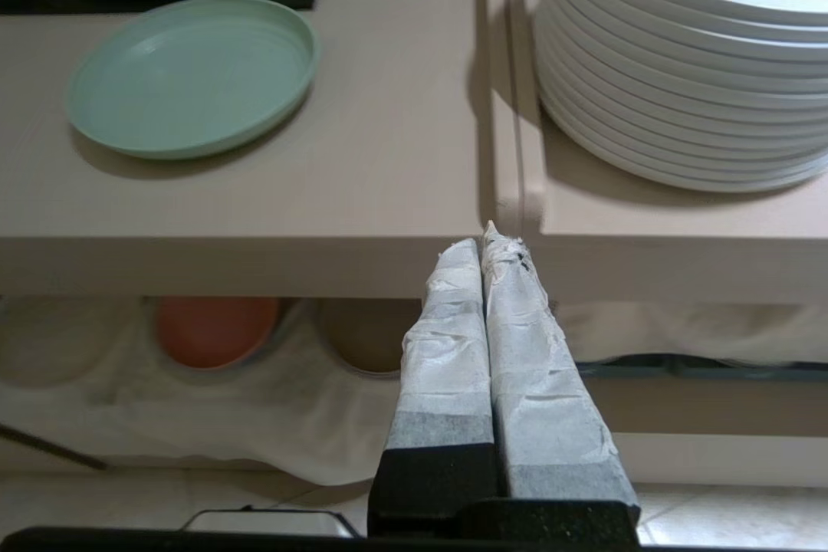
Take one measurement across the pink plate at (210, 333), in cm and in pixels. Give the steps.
Actual size ≈ 16.6 cm
Edge pixels: (156, 333), (268, 334)
Size in pixels = √((268 − 156)² + (334 − 333)²) = 112 px
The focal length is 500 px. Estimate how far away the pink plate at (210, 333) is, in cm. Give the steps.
Depth = focal length × actual size ÷ size in pixels = 500 × 16.6 ÷ 112 = 74.1 cm
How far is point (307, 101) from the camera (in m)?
0.36
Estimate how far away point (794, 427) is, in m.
0.72
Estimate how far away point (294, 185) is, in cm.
32.2
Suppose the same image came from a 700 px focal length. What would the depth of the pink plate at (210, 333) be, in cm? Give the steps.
Depth = focal length × actual size ÷ size in pixels = 700 × 16.6 ÷ 112 = 103.8 cm
